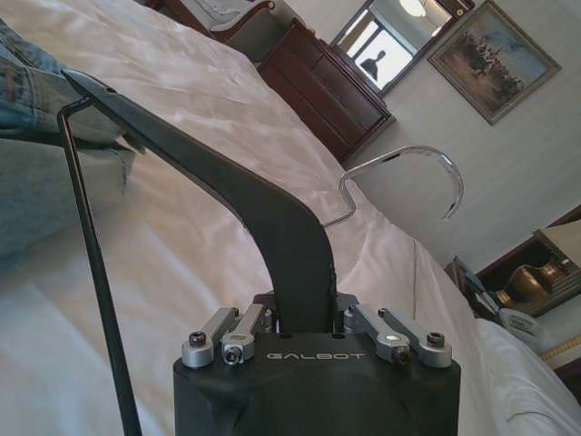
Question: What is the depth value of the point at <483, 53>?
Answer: 290.2cm

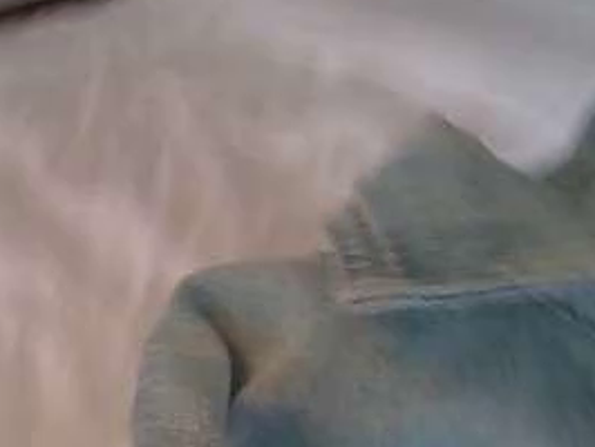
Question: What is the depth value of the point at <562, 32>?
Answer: 129.1cm

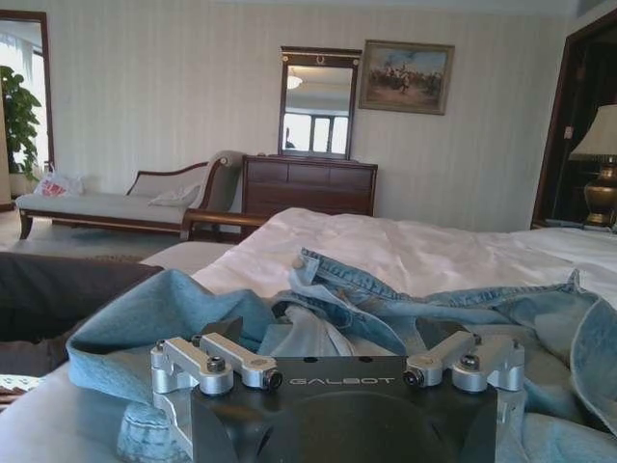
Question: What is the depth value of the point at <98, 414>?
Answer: 33.1cm

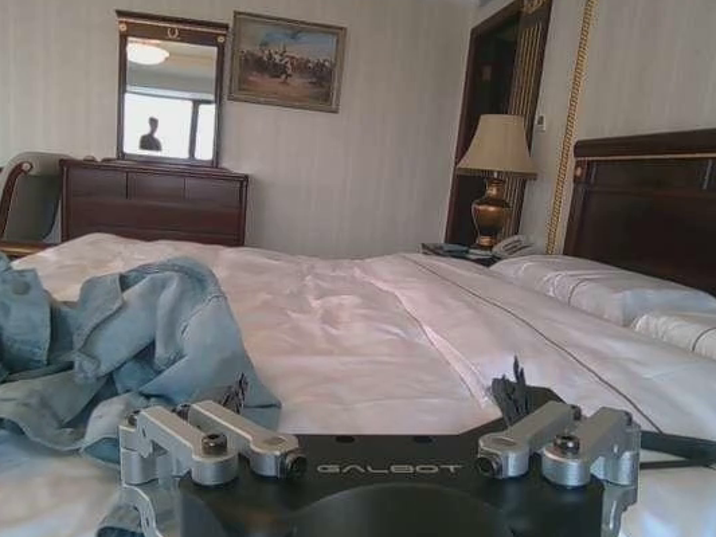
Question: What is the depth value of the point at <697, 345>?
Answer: 116.2cm

